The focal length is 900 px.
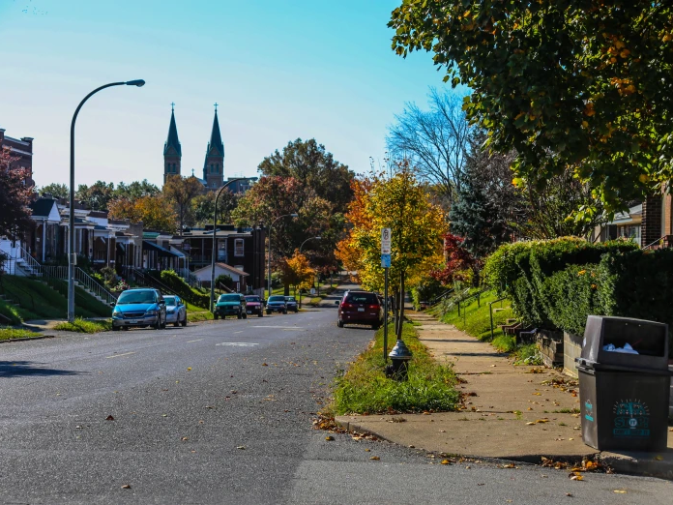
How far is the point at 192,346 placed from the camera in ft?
76.2

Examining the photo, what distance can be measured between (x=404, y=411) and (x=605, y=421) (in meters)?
3.31

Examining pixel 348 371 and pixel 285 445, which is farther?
pixel 348 371

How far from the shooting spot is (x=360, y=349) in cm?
2443

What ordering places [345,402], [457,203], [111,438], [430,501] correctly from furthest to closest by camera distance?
[457,203], [345,402], [111,438], [430,501]

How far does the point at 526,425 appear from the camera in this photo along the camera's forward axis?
35.3 feet

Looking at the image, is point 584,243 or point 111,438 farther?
point 584,243

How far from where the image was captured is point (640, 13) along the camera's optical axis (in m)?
12.5

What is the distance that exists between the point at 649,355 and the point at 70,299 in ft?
86.0

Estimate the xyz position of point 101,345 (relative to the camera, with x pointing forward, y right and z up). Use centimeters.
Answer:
(2324, -610, -242)

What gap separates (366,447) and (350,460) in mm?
800

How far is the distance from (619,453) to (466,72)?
5688 mm

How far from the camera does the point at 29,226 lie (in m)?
41.6

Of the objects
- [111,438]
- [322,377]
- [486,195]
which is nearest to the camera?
[111,438]

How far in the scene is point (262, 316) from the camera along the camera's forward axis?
5931 cm

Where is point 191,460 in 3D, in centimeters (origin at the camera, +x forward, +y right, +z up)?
(850, -137, -196)

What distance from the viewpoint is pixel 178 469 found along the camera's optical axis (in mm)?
8041

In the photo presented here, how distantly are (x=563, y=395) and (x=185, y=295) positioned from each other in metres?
57.3

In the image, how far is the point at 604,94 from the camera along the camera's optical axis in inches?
504

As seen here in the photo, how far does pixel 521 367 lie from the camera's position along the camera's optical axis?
18561mm

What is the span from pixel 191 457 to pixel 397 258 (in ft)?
66.6

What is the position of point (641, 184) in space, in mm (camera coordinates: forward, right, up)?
(13848, 4664, 1042)

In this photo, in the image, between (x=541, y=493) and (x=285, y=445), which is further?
(x=285, y=445)
